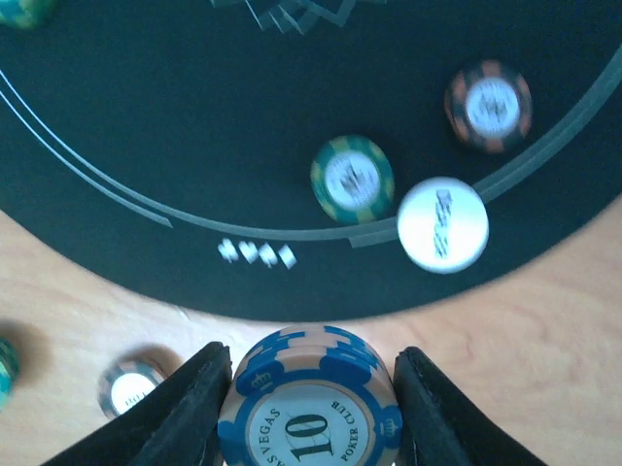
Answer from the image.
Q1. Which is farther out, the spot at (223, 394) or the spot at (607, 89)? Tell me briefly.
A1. I think the spot at (607, 89).

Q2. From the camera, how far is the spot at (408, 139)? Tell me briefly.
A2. It's about 0.203m away.

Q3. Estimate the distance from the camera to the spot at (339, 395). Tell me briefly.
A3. The spot at (339, 395) sits about 0.078m away.

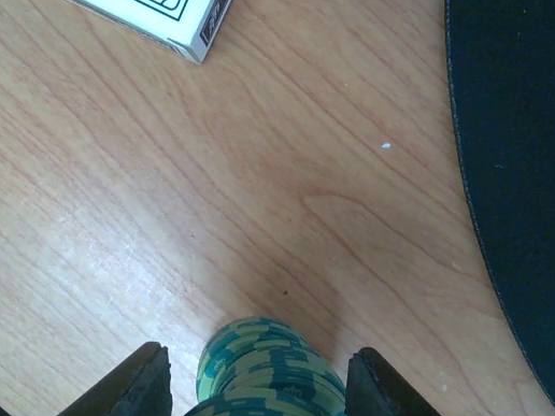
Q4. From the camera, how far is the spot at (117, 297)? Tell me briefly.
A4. It's about 0.136m away.

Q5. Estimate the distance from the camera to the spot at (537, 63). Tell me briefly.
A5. The spot at (537, 63) sits about 0.129m away.

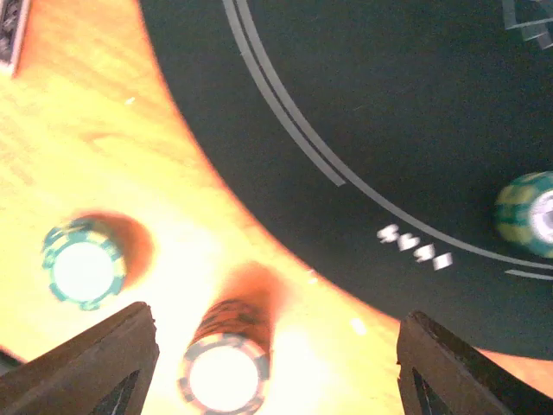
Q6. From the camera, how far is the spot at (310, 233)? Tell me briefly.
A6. It's about 0.179m away.

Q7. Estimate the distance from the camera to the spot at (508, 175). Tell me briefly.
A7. The spot at (508, 175) sits about 0.176m away.

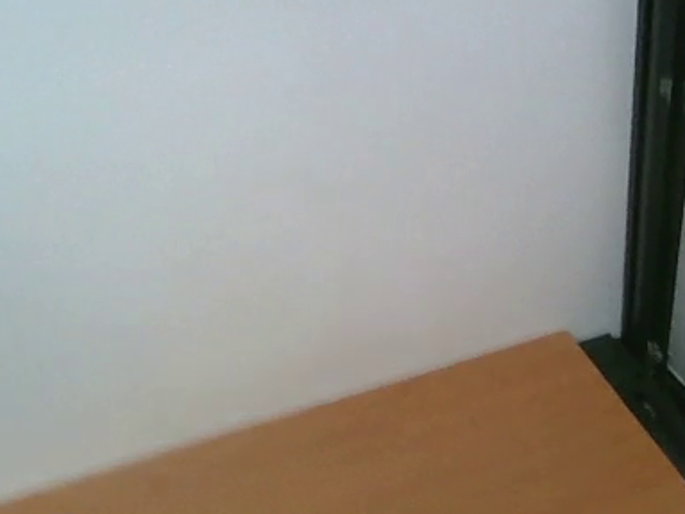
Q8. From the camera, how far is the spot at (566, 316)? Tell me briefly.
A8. It's about 0.546m away.

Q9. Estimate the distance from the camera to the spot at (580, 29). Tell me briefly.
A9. The spot at (580, 29) sits about 0.425m away.

